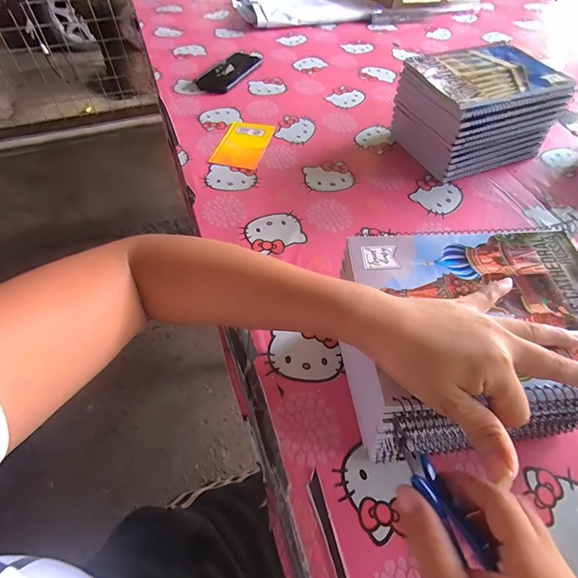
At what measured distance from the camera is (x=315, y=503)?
292 millimetres

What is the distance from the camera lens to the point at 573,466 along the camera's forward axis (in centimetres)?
31.2

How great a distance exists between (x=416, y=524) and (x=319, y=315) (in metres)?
0.13

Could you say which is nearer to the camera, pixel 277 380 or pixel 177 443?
pixel 277 380

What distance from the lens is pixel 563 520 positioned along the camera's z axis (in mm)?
289

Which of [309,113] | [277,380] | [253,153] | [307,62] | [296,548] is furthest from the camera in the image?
[307,62]

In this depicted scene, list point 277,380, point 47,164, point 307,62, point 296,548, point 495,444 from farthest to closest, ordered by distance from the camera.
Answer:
point 47,164 > point 307,62 > point 277,380 > point 296,548 > point 495,444

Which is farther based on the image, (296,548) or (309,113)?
(309,113)

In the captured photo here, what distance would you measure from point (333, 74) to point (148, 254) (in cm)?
71.2

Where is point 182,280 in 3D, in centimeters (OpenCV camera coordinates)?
(-7.9, -0.6, 26.2)

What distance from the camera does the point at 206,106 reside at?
68.1 cm

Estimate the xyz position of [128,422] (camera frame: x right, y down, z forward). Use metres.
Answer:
(-0.542, 0.451, 1.179)

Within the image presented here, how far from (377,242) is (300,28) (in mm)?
882

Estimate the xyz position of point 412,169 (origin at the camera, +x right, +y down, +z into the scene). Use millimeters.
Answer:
(199, -192, 565)

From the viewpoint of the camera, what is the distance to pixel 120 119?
1.33 metres

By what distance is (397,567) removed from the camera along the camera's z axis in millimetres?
269

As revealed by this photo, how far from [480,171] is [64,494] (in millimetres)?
1352

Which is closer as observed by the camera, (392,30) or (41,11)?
(392,30)

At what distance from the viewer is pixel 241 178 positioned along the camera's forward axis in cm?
55.2

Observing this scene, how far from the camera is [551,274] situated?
0.956 ft

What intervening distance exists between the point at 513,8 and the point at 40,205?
1803mm

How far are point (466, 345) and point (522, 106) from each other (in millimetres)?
458

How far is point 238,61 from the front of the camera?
0.78 m
